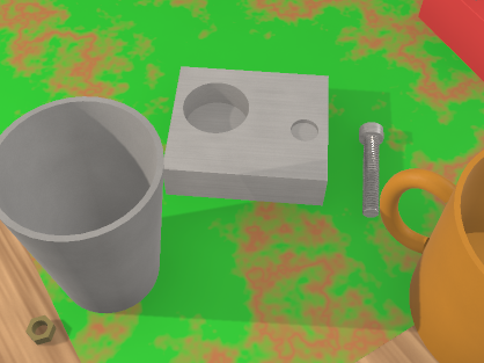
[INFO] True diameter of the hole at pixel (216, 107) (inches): 1.6
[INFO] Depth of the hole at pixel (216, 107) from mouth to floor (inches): 0.8
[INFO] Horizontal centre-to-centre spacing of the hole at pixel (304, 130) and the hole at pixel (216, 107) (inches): 2.3
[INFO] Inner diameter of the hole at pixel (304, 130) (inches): 0.7
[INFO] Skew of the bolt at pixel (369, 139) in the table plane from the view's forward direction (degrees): 6
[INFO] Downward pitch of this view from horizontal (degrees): 56
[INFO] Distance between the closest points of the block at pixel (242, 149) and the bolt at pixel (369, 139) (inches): 0.9
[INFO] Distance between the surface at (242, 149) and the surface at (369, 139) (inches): 3.3
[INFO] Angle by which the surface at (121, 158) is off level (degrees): 83
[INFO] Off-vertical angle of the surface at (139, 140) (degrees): 7
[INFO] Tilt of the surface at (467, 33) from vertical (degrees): 0
